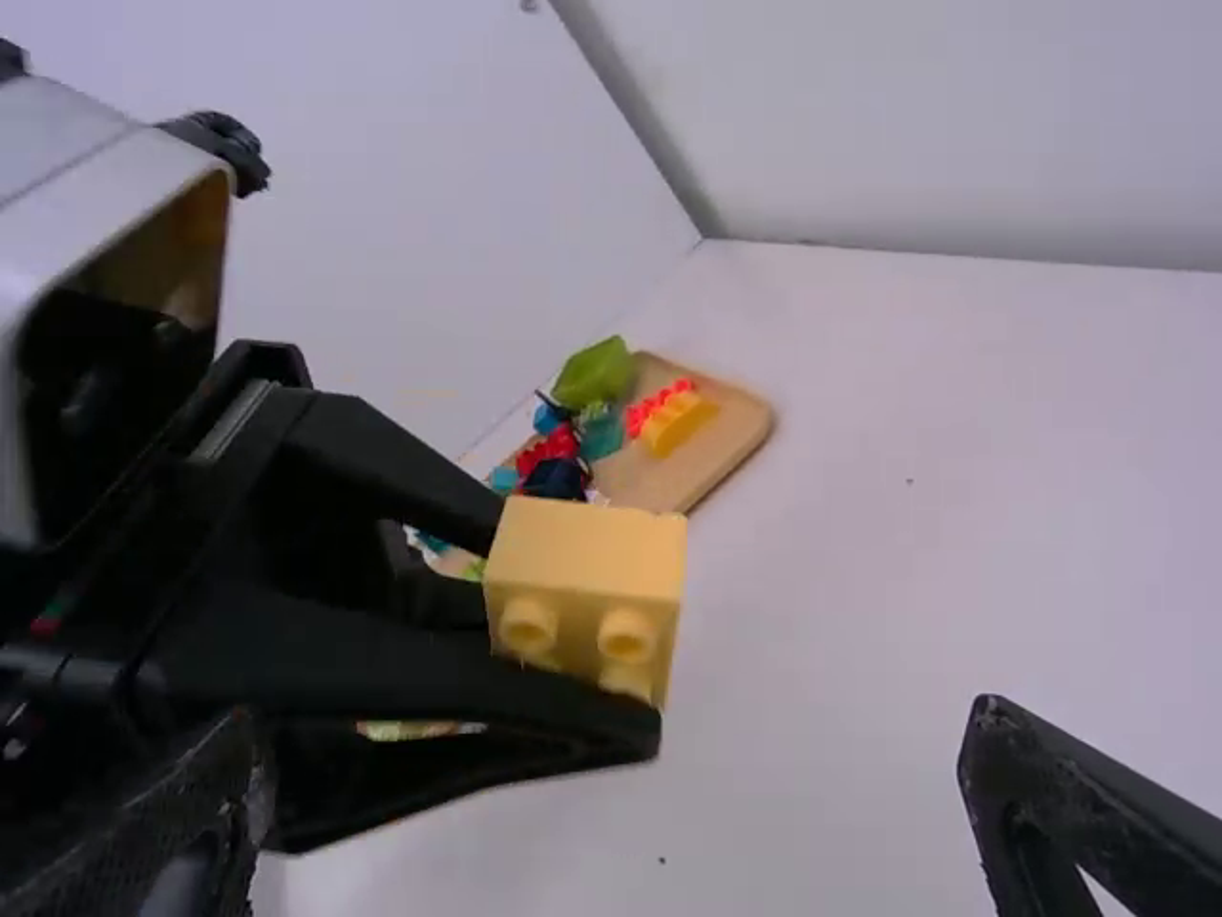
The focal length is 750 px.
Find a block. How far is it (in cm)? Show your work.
Location: (583, 581)
Edge pixels: (484, 585), (678, 612)
Size in pixels = √((678 - 484)² + (612 - 585)²) = 196 px
Physical size ≈ 3.1 cm
Depth = focal length × physical size / size in pixels = 750 × 3.1 / 196 = 11.9 cm
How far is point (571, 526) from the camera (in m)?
0.128
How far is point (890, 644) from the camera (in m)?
0.339
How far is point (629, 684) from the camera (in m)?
0.125
